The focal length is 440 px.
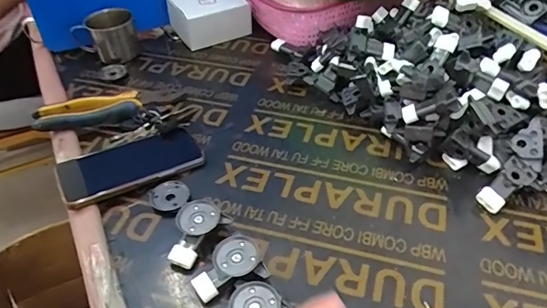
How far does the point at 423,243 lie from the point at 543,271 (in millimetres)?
114

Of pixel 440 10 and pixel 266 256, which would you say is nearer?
pixel 266 256

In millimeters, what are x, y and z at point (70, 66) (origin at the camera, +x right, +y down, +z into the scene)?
(-334, -144, 725)

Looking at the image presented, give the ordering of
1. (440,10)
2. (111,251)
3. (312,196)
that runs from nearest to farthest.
1. (111,251)
2. (312,196)
3. (440,10)

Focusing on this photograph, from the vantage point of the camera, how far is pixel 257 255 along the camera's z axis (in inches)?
16.41

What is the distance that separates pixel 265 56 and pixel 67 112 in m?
0.316

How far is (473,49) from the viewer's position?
21.11 inches

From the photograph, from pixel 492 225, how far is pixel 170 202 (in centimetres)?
35.2

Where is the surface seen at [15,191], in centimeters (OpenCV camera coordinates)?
(-68.4, 9.9, 118.0)

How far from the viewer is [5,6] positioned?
0.887 metres

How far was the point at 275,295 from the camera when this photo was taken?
0.385 meters

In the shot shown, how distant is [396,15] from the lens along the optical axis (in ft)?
2.103

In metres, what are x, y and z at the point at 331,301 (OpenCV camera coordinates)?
(0.041, 0.103, 0.308)

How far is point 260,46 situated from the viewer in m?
0.740

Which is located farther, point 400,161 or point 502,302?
point 400,161

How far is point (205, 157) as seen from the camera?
54.1 centimetres

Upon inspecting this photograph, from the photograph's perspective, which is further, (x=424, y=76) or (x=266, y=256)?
(x=424, y=76)

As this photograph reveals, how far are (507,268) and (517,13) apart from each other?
1.103 ft

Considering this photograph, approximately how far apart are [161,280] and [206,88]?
1.030 ft

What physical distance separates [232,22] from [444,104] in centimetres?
39.3

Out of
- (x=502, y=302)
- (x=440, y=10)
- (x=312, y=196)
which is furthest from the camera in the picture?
(x=440, y=10)

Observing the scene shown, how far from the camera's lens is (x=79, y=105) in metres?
0.595

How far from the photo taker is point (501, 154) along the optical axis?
498mm
